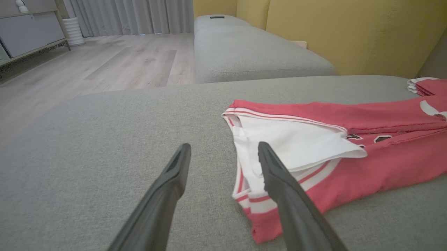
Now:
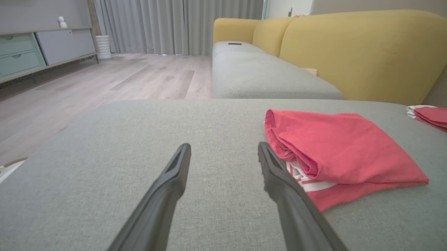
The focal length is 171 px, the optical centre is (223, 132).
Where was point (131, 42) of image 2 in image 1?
[105, 23]
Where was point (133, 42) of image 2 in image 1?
[107, 23]
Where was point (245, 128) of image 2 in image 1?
[226, 122]
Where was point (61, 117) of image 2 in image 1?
[33, 115]
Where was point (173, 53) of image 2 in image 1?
[152, 33]
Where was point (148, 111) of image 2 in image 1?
[110, 108]
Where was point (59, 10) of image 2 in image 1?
out of view
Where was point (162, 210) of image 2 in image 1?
on the gripper
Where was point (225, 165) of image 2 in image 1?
[201, 177]
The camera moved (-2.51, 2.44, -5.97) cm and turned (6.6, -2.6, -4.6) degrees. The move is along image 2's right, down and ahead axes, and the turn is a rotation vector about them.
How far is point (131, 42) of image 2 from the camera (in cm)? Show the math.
Same point in image 1: (105, 23)
Lens distortion: too large to triangulate
Depth ≈ 338.8 cm
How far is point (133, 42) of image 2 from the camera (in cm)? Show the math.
Same point in image 1: (107, 23)
Lens distortion: too large to triangulate
Depth ≈ 339.7 cm
